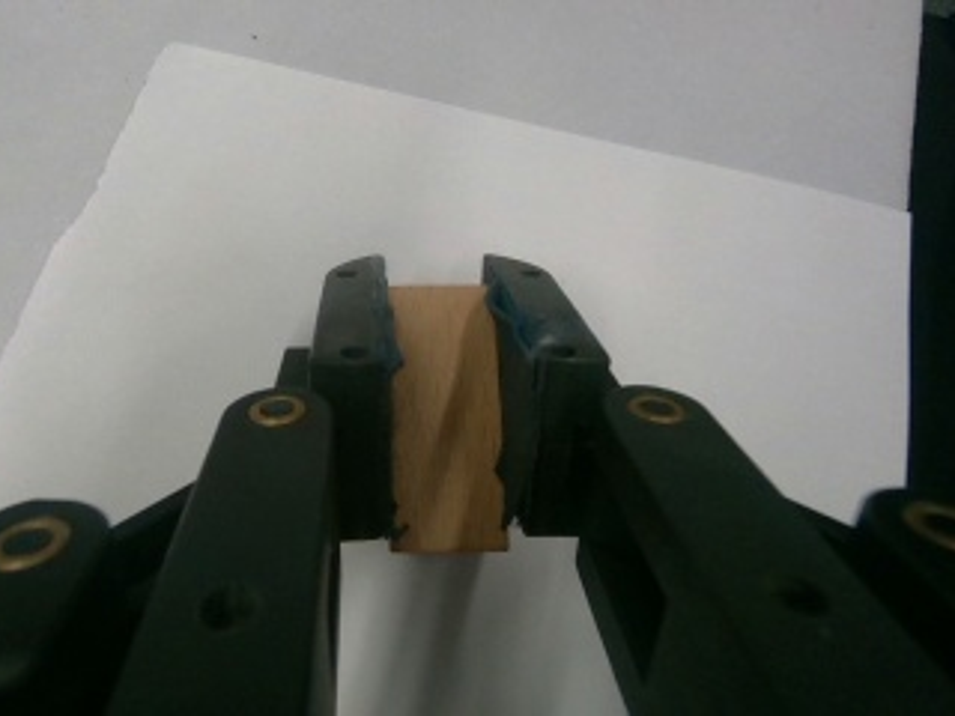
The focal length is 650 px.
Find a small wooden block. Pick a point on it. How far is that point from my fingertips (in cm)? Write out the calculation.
Where the fingertips would meet: at (428, 330), depth ≈ 10.8 cm
Small wooden block: at (446, 416), depth ≈ 9.4 cm
Ahead = object depth - fingertip depth = 9.4 - 10.8 = -1.4 cm
Right of the fingertips ≈ 0.2 cm
Down from the fingertips ≈ 1.3 cm
Distance = √(ahead² + right² + down²) = √((-1.4)² + 0.2² + 1.3²) = 1.9 cm
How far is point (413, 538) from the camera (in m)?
0.090
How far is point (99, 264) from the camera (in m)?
0.114
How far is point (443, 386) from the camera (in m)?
0.095
